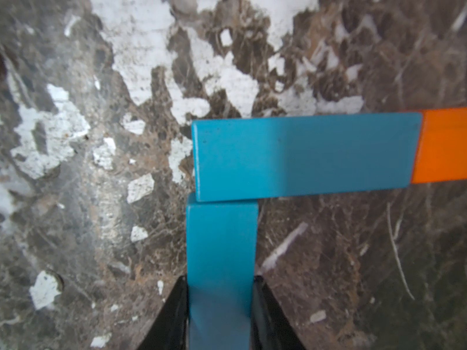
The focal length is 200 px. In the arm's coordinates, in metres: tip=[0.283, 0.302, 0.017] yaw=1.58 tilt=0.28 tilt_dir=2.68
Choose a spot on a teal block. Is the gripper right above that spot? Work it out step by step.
Teal block: at (220, 224)
Going straight down, the gripper lands at: (220, 287)
Gap right in the picture ≈ -0.002 m
Gap up in the picture ≈ 0.036 m
Picture right, in the arm's axes = (cos(yaw), sin(yaw)) = (cos(1.58), sin(1.58)) = (-0.009, 1.000)
Picture up, in the arm's axes = (-sin(yaw), cos(yaw)) = (-1.000, -0.009)
Move = gap right * picture right + gap up * picture up = -0.002 * (-0.009, 1.000) + 0.036 * (-1.000, -0.009) = (-0.036, -0.002) m
New position = tip + move = (0.283, 0.302) + (-0.036, -0.002) = (0.247, 0.300) m
Distance to move = sqrt((-0.036)^2 + (-0.002)^2) = 0.036 m
Lined up (within 0.02 m)? 0.036 >= 0.02, so no
